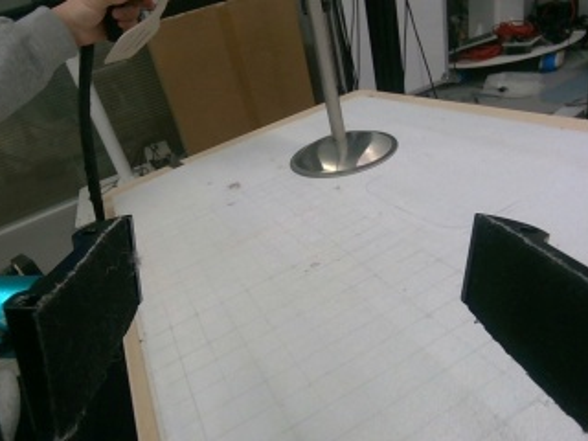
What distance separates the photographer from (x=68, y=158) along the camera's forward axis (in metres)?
2.717

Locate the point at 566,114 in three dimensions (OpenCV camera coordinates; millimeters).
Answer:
(1307, -510, 2034)

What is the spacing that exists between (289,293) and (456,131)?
346mm

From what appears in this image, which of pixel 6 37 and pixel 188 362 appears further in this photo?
pixel 6 37

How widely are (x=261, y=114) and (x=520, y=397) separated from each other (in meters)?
2.156

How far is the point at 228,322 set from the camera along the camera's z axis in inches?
12.55

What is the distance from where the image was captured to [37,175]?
265.6 cm

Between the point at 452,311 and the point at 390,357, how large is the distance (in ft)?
0.188

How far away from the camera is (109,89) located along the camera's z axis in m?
2.528

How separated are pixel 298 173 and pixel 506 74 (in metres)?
2.864

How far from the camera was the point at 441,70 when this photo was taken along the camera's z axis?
262.1cm

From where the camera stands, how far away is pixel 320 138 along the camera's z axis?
25.39 inches

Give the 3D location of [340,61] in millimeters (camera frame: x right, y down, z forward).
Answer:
(179, -619, 1573)

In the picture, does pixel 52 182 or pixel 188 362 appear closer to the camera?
pixel 188 362

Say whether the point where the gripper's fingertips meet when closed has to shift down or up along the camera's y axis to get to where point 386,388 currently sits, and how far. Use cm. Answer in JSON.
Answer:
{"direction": "down", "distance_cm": 9.3}

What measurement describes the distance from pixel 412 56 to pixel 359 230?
2.322m

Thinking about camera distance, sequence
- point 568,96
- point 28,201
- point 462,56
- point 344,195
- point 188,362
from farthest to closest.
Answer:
point 462,56
point 28,201
point 568,96
point 344,195
point 188,362

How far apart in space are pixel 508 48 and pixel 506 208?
3.089 metres

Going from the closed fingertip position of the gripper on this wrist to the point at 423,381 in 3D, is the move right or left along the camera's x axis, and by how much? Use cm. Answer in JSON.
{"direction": "right", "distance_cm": 7.6}

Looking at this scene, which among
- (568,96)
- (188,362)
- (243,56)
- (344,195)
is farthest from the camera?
(568,96)

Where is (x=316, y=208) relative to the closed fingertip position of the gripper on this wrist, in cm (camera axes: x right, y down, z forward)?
(2.6, -2.0, 33.7)

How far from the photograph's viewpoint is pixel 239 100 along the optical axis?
2158 mm

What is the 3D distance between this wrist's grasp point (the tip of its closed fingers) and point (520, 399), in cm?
18.3

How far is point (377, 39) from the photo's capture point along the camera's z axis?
1.503m

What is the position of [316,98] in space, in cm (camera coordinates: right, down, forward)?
(13.2, -73.1, 240.7)

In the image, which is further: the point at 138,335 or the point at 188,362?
the point at 138,335

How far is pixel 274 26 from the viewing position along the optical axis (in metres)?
2.096
